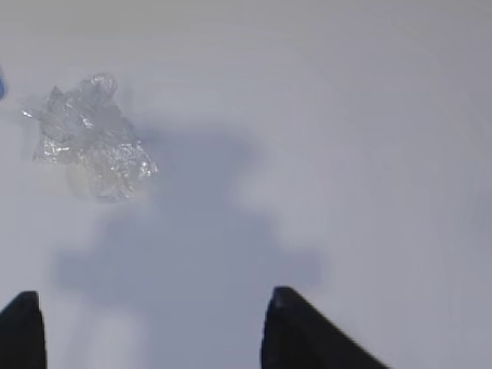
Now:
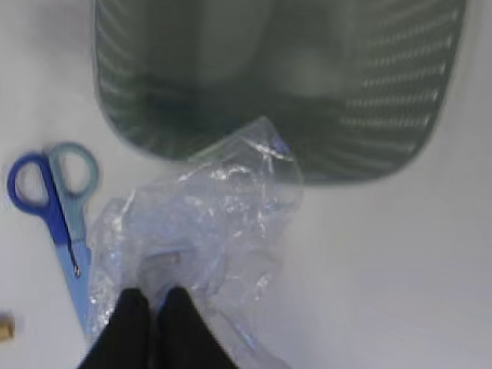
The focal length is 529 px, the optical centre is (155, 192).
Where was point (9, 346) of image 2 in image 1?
out of view
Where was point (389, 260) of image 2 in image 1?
[219, 2]
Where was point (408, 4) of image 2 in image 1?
out of view
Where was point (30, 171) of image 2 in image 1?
out of view
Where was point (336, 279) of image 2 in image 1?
[180, 22]
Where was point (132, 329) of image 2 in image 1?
on the gripper
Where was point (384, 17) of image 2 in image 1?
out of view
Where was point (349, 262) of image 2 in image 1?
[188, 8]
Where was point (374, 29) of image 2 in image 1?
out of view
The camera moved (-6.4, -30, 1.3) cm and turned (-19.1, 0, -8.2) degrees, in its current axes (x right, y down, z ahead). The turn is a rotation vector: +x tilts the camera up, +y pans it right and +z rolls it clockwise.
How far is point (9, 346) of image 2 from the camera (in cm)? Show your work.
In image 1: out of view, so can't triangulate
Estimated depth ≈ 32.7 cm
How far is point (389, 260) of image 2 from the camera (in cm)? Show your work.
In image 1: (219, 2)
Lens distortion: small
With the camera's turn undone = (219, 2) rotated by (19.1, 0, 8.2) degrees = (278, -219)
Disparity in y = -219 − 260 = -479 px
Pixels from centre = -219 − 192 = -411 px
Depth = (focal length × move down − pixels from centre × move ahead) / disparity = (529 × (-30) − (-411) × 1.3) / (-479) = (-15870 − (-534.3)) / (-479) = -15335.7 / (-479) = 32.0 cm
